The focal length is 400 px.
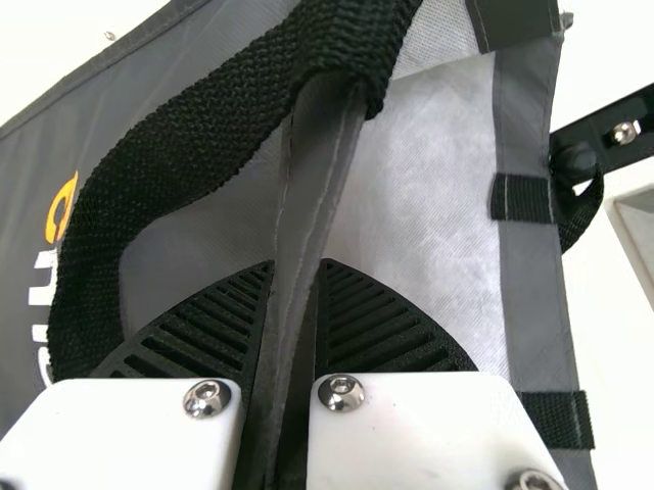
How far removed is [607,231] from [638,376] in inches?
6.58

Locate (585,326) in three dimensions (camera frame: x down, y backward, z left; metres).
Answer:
(0.092, -0.448, -0.290)

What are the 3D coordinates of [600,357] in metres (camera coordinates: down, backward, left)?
(0.128, -0.447, -0.307)

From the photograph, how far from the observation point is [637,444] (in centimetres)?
45.2

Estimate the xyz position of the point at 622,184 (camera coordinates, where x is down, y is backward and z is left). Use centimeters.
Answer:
(-5.8, -38.2, -28.4)

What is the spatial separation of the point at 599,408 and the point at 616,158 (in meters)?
0.35

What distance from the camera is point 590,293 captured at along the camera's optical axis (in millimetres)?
433

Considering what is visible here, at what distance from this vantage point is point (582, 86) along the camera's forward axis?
37.5 cm

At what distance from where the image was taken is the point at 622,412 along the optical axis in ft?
1.48

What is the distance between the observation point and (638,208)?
0.38 meters

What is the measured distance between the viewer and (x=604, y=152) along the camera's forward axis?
25.1cm

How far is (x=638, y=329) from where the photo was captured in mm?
416

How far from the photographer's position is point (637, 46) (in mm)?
346

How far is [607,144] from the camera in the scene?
249 mm
